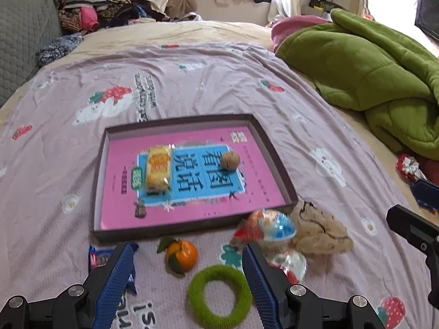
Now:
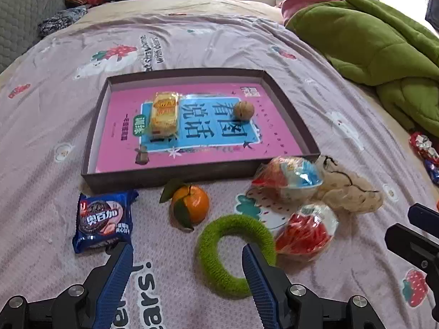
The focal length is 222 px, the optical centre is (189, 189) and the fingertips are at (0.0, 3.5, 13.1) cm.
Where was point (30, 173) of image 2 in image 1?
[42, 223]
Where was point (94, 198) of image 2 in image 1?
[102, 251]
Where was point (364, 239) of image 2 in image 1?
[337, 275]
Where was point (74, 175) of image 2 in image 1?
[82, 226]
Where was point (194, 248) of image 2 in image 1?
[186, 291]
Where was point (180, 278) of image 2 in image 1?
[175, 315]
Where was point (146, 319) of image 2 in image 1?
out of view
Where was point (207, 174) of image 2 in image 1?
[197, 227]
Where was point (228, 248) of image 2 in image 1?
[213, 291]
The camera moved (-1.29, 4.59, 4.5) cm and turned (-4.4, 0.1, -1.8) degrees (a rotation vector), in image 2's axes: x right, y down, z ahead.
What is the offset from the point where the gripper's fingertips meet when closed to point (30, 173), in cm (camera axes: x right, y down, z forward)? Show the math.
Match in image 1: (42, 223)
Lens distortion: too large to triangulate
Estimated depth ≈ 25.2 cm
Right of the camera ≈ -22.3 cm
Down from the camera ≈ -2.2 cm
From the fingertips = (right, down, depth) − fingertips = (-22.3, -2.2, 25.2) − (0.0, 3.5, 13.1) = (-22.3, -5.7, 12.1) cm
Between the fingers? no
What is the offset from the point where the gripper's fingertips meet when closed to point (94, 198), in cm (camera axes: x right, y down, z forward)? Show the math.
Match in image 1: (102, 251)
Lens distortion: too large to triangulate
Estimated depth ≈ 22.2 cm
Right of the camera ≈ -10.2 cm
Down from the camera ≈ 1.0 cm
From the fingertips = (right, down, depth) − fingertips = (-10.2, 1.0, 22.2) − (0.0, 3.5, 13.1) = (-10.2, -2.5, 9.1) cm
Between the fingers? no
